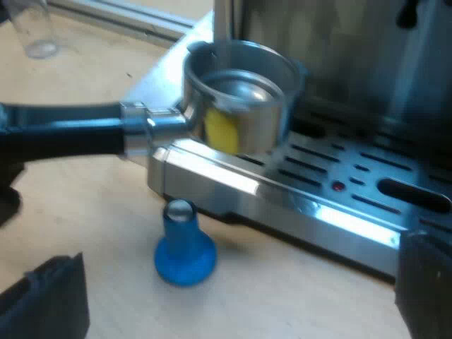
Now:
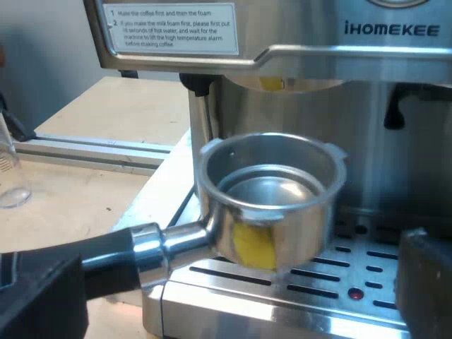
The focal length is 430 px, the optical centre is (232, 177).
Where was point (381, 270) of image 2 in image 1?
[368, 170]
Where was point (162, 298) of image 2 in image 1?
[166, 161]
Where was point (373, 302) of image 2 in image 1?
[352, 195]
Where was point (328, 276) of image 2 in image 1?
[317, 167]
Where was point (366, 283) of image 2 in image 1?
[350, 178]
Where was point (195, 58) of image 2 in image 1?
out of view
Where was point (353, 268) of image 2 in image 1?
[342, 164]
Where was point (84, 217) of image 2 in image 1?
[105, 79]
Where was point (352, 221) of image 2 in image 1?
[355, 124]
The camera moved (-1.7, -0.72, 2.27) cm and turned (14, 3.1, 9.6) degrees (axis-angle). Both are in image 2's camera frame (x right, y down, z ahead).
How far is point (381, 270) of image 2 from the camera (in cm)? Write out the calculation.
Match in image 1: (368, 170)
Lens distortion: small
Corrected for the turn = (368, 170) rotated by (-14, -3.1, -9.6) degrees = (351, 254)
Disparity in x = 351 − 381 = -30 px
Pixels from centre = 351 − 232 = 119 px
Depth = (focal length × move right − pixels from centre × move ahead) / disparity = (430 × (-1.7) − 119 × 2.27) / (-30) = (-731 − 270.13) / (-30) = -1001.13 / (-30) = 33.4 cm
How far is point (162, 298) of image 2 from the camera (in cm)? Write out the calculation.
Match in image 1: (166, 161)
Lens distortion: small
Corrected for the turn = (166, 161) rotated by (-14, -3.1, -9.6) degrees = (147, 281)
Disparity in y = 281 − 298 = -17 px
Pixels from centre = 281 − 177 = 104 px
Depth = (focal length × move down − pixels from centre × move ahead) / disparity = (430 × (-0.72) − 104 × 2.27) / (-17) = (-309.6 − 236.08) / (-17) = -545.68 / (-17) = 32.1 cm
